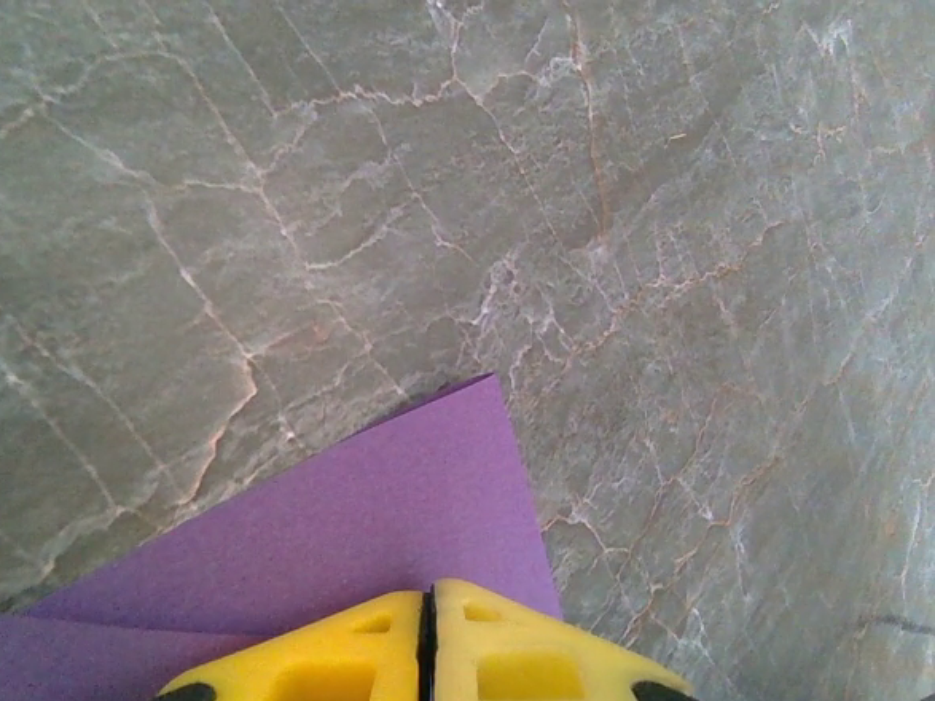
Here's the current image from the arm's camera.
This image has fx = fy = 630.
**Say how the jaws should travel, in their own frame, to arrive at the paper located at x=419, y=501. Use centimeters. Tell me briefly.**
0.1 centimeters left, 1.4 centimeters up and 1.0 centimeters forward in the gripper frame.

